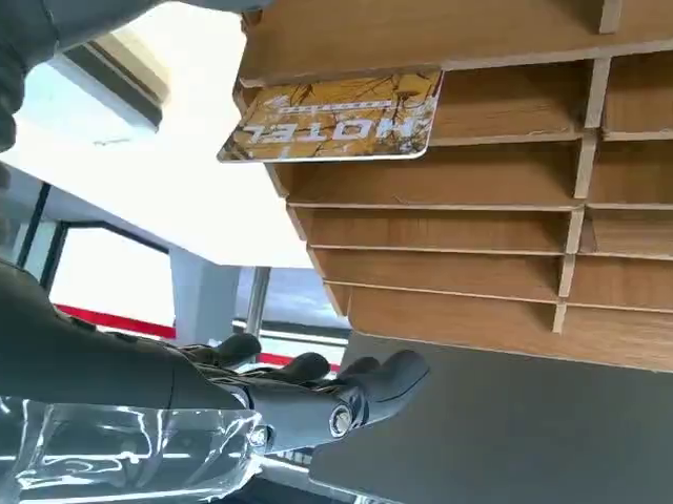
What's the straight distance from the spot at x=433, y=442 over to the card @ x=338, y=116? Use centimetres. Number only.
24

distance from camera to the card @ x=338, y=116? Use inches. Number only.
5

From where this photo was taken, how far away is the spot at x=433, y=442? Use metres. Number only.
0.29

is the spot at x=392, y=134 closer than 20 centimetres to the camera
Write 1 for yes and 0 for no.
1

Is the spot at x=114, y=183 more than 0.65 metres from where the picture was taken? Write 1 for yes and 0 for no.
0

